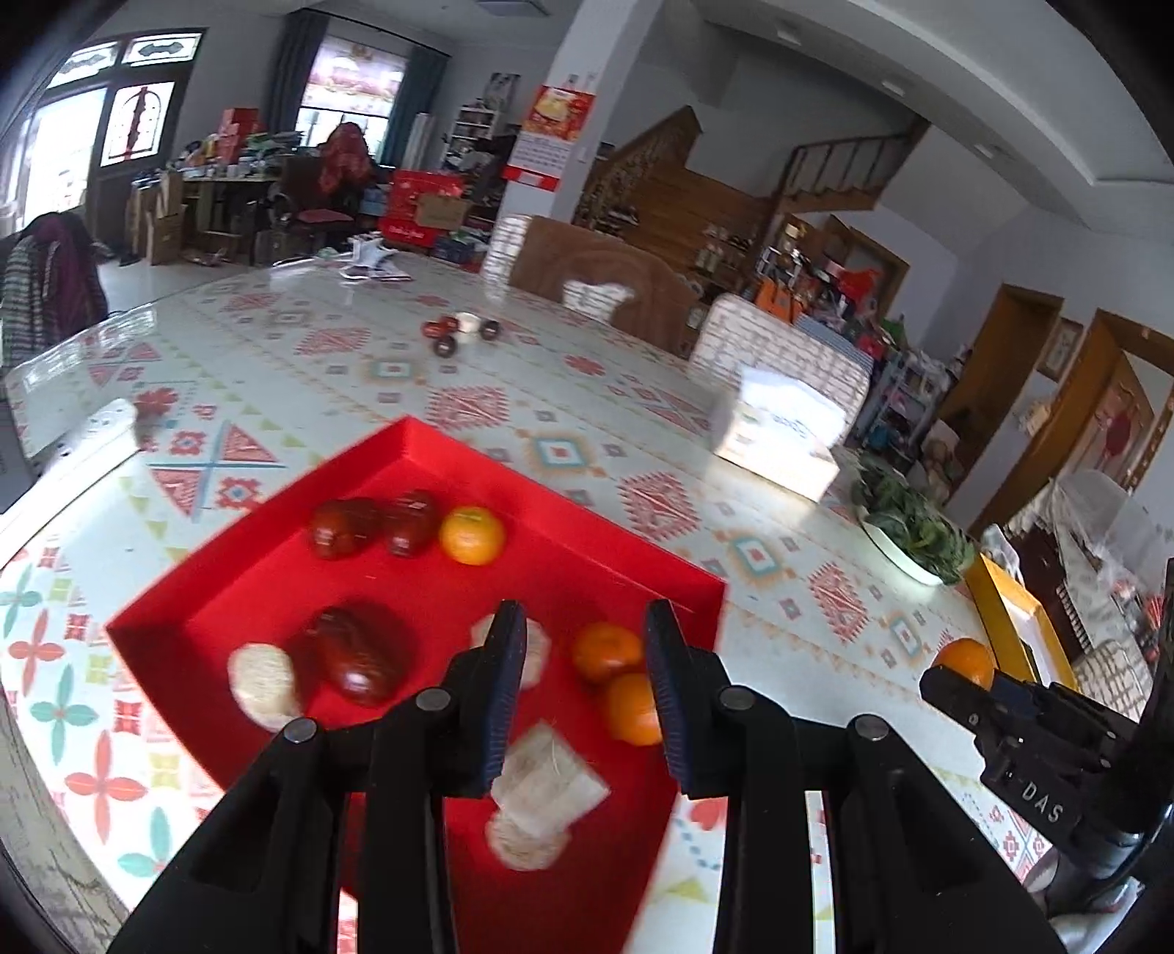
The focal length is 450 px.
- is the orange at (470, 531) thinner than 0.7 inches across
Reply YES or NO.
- NO
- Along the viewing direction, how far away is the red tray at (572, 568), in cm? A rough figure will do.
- 27 centimetres
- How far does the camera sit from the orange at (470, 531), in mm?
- 235 millimetres
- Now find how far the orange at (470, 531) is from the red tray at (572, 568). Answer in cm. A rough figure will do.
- 7 centimetres
